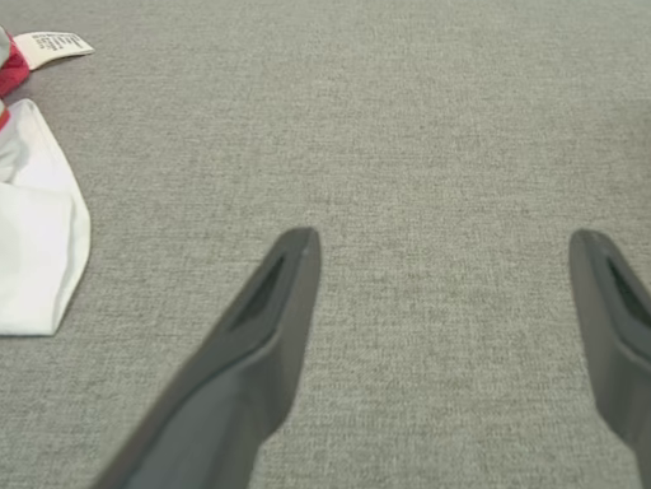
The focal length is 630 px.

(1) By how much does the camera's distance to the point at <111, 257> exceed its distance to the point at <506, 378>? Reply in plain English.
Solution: The extra depth of the point at <111, 257> over the point at <506, 378> is 47 mm.
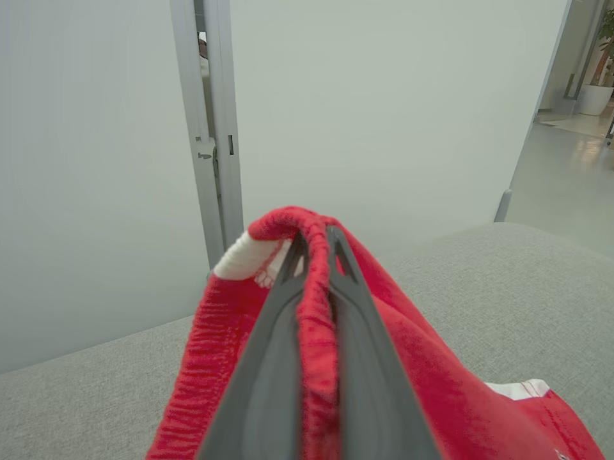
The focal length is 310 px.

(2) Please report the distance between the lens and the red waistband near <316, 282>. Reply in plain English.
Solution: From the lens, the red waistband near <316, 282> is about 82 mm away.
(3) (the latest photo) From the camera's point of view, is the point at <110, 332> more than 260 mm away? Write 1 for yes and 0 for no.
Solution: 1
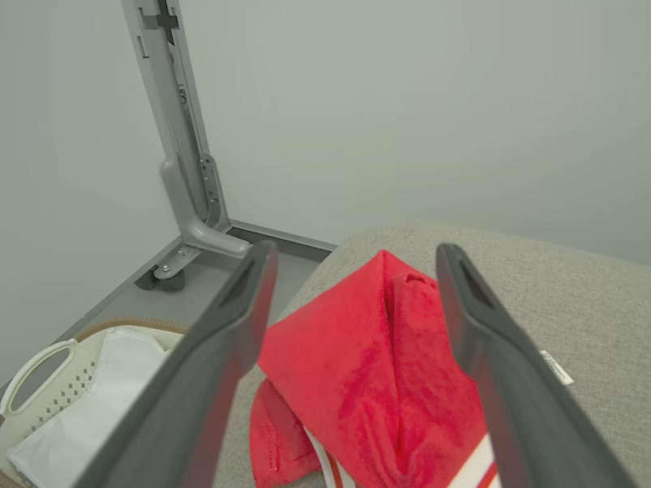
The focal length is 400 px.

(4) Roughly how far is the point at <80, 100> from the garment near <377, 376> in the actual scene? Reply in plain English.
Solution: The distance from the point at <80, 100> to the garment near <377, 376> is 626 mm.
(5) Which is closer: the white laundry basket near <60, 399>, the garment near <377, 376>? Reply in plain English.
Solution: Between the white laundry basket near <60, 399> and the garment near <377, 376>, the one that comes first in depth is the garment.
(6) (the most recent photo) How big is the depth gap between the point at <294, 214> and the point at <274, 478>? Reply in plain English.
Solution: Relative to the camera, the point at <294, 214> is deeper than the point at <274, 478> by 623 mm.
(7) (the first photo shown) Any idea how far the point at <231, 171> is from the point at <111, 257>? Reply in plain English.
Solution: Measured point to point, the point at <231, 171> and the point at <111, 257> are 54 mm apart.
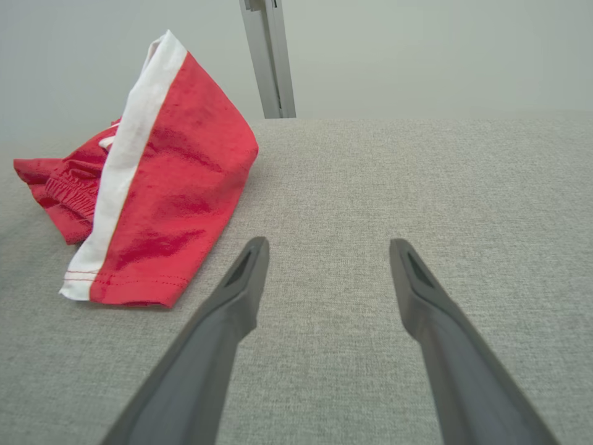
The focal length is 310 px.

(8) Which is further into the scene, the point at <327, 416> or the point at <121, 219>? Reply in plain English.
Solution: As for the point at <327, 416> and the point at <121, 219>, the farther away is the point at <121, 219>.
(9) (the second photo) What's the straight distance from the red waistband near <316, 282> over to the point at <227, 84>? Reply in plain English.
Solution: The vector from the red waistband near <316, 282> to the point at <227, 84> has a length of 508 mm.
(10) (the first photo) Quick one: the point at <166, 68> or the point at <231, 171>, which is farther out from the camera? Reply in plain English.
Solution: Out of the point at <231, 171> and the point at <166, 68>, the one further from the camera is the point at <166, 68>.
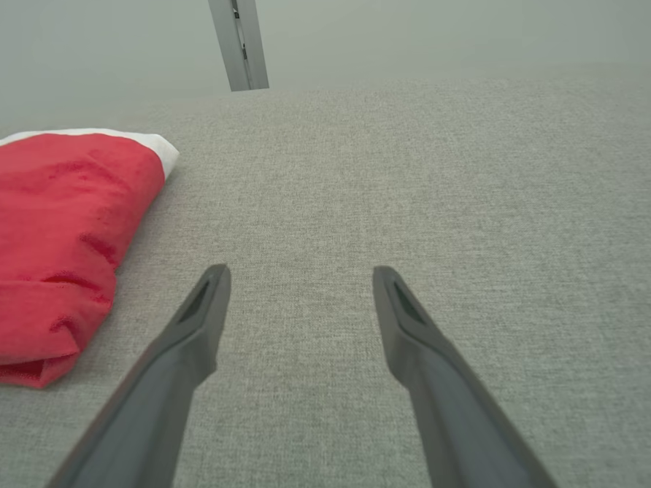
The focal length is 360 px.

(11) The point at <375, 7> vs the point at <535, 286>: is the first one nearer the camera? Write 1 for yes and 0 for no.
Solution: 0
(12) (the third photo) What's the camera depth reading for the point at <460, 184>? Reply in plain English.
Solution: From where the picture was taken, the point at <460, 184> is about 636 mm away.
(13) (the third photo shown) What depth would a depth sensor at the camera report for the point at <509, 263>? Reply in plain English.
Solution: Relative to the camera, the point at <509, 263> sits at a depth of 347 mm.
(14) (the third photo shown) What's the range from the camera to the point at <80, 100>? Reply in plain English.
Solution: The distance from the camera to the point at <80, 100> is 593 mm.
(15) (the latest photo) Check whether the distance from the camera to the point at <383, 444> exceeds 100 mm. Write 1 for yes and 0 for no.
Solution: 1
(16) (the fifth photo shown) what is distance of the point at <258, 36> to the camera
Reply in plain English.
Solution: The z-distance from the camera to the point at <258, 36> is 624 mm.
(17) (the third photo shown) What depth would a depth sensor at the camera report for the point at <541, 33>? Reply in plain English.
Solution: The distance between the lens and the point at <541, 33> is 481 mm.
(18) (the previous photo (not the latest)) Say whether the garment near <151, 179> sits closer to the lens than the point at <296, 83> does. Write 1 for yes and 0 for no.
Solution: 1
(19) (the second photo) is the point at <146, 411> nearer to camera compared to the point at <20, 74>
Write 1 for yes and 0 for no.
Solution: 1
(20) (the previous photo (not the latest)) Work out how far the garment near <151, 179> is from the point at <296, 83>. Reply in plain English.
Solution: The vector from the garment near <151, 179> to the point at <296, 83> has a length of 542 mm.
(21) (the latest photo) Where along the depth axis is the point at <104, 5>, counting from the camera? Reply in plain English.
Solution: The point at <104, 5> lies at roughly 580 mm from the camera.
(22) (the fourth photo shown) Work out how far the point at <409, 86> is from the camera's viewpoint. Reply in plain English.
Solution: The estimated depth of the point at <409, 86> from the camera is 627 mm.
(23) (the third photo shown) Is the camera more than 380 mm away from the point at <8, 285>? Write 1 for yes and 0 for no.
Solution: 1
